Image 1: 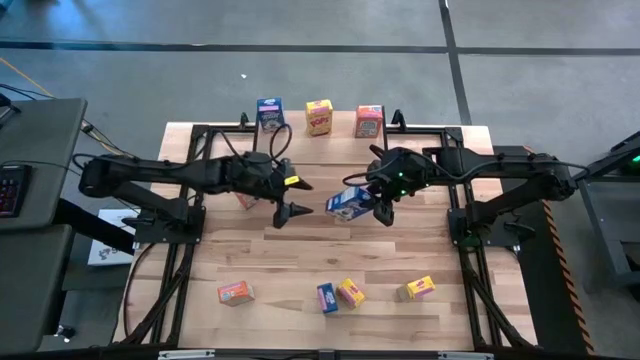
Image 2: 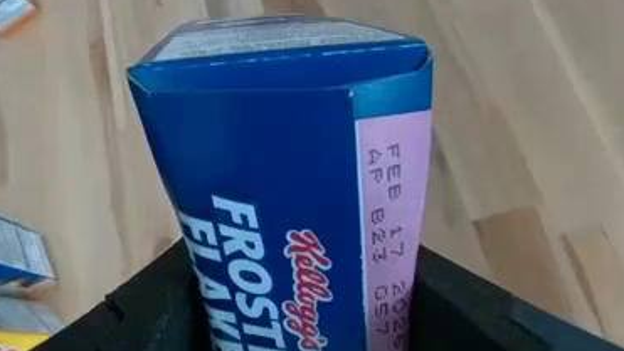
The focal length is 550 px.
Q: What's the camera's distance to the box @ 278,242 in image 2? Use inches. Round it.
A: Maybe 3 inches.
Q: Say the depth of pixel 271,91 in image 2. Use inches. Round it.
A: The depth is 3 inches.
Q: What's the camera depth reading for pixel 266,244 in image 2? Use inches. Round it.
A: 3 inches from the camera.
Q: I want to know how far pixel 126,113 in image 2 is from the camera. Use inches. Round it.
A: Its depth is about 16 inches.
